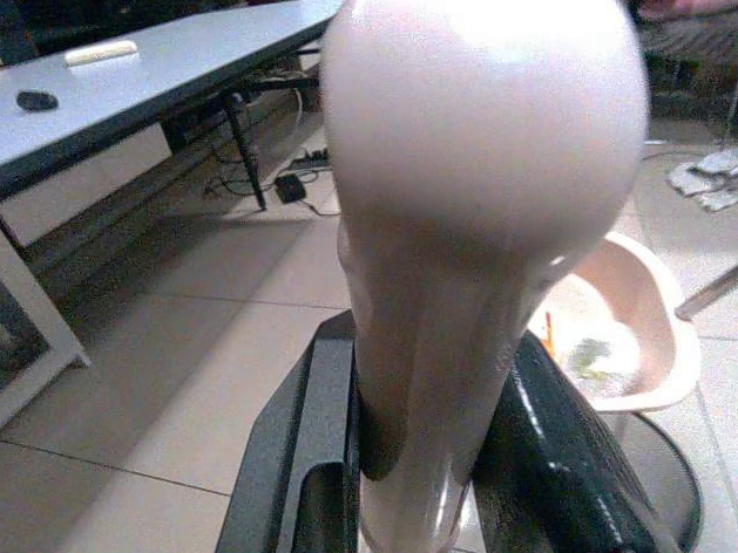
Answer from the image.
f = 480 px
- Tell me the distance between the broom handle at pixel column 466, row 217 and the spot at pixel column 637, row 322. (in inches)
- approximately 22.5 in
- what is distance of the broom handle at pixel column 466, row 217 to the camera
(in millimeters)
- approximately 53 mm
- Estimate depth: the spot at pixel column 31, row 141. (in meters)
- approximately 0.440 m
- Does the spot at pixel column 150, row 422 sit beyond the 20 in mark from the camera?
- yep
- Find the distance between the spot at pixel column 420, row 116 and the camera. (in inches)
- approximately 2.1 in
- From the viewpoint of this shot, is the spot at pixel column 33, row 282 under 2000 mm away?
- yep
